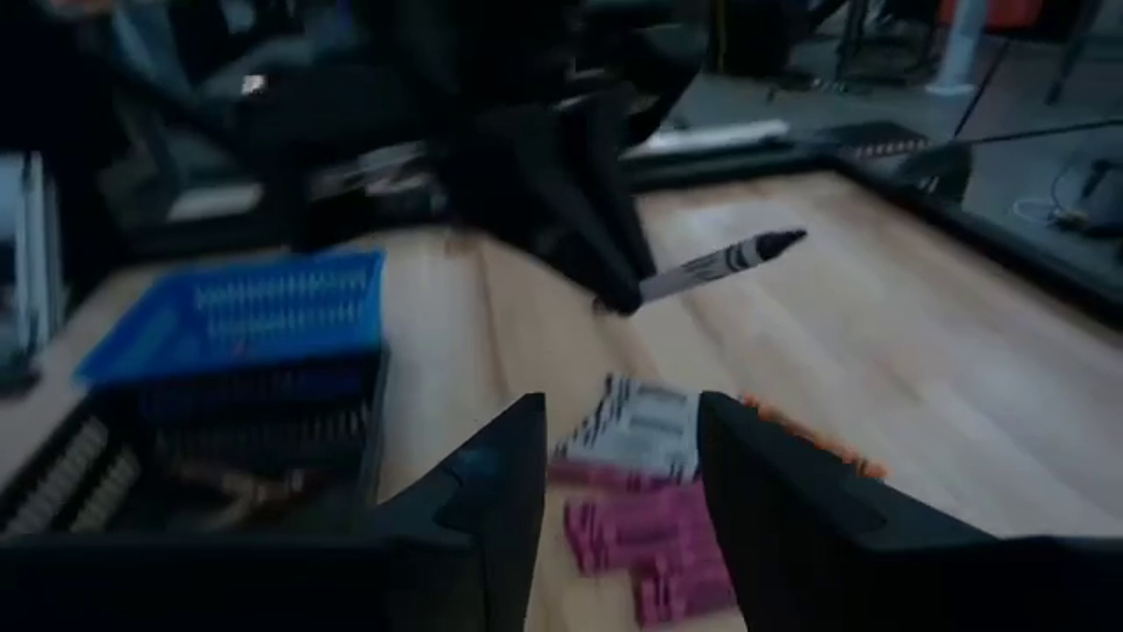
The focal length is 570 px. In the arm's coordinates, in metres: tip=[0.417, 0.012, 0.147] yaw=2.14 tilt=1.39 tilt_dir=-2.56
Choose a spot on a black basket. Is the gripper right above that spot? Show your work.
Black basket: at (274, 422)
Where the gripper would land: below the image
Gap right in the image: about -0.180 m
Gap up in the image: about 0.153 m
Image right, in the arm's axes = (cos(yaw), sin(yaw)) = (cos(2.14), sin(2.14)) = (-0.539, 0.842)
Image up, in the arm's axes = (-sin(yaw), cos(yaw)) = (-0.842, -0.539)
Move = gap right * image right + gap up * image up = -0.180 * (-0.539, 0.842) + 0.153 * (-0.842, -0.539) = (-0.032, -0.234) m
Goal = tip + move = (0.417, 0.012) + (-0.032, -0.234) = (0.385, -0.222) m
Length of the move = sqrt((-0.032)^2 + (-0.234)^2) = 0.236 m
Lined up (within 0.02 m)? 0.236 >= 0.02, so no
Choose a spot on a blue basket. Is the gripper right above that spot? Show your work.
Blue basket: at (236, 316)
Where the gripper would land: below the image
Gap right in the image: about -0.250 m
Gap up in the image: about 0.255 m
Image right, in the arm's axes = (cos(yaw), sin(yaw)) = (cos(2.14), sin(2.14)) = (-0.539, 0.842)
Image up, in the arm's axes = (-sin(yaw), cos(yaw)) = (-0.842, -0.539)
Move = gap right * image right + gap up * image up = -0.250 * (-0.539, 0.842) + 0.255 * (-0.842, -0.539) = (-0.080, -0.348) m
Goal = tip + move = (0.417, 0.012) + (-0.080, -0.348) = (0.337, -0.336) m
Length of the move = sqrt((-0.080)^2 + (-0.348)^2) = 0.357 m
Lined up (within 0.02 m)? 0.357 >= 0.02, so no
